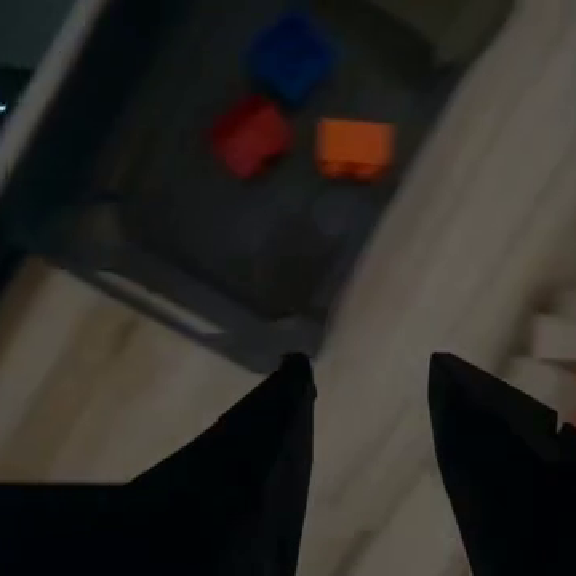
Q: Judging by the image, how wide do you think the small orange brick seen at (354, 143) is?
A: ~35 mm
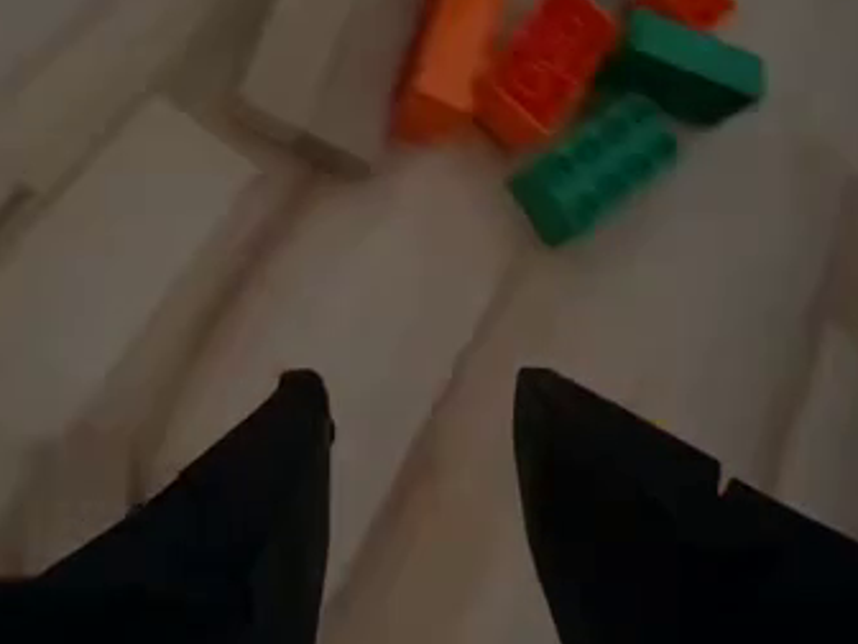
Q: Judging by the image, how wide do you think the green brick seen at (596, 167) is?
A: ~31 mm
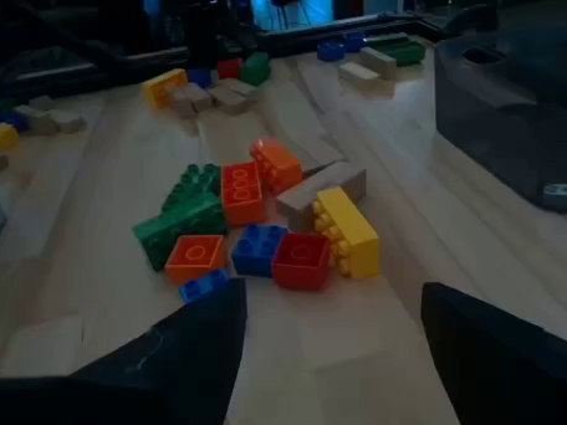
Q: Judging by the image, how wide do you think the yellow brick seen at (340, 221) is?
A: ~26 mm
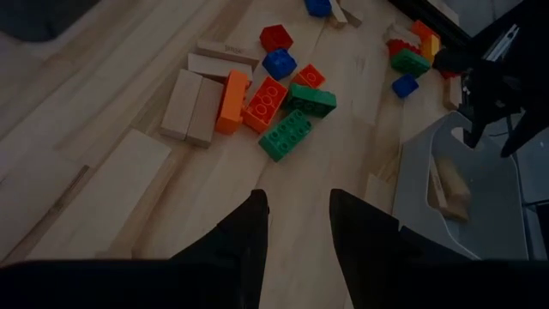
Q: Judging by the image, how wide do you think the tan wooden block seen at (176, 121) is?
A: ~24 mm
